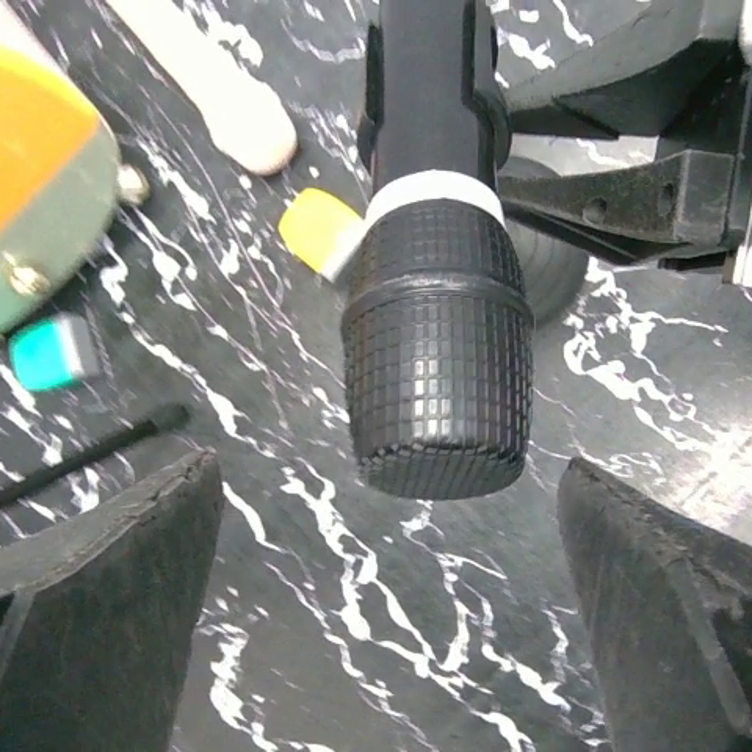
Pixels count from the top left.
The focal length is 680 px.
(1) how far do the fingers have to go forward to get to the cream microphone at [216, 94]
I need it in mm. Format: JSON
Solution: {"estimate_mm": 325}
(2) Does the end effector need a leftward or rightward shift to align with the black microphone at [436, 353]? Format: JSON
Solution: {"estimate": "right"}
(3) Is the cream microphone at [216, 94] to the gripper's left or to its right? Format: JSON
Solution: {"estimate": "left"}
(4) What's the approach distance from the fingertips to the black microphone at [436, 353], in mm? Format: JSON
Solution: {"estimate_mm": 11}
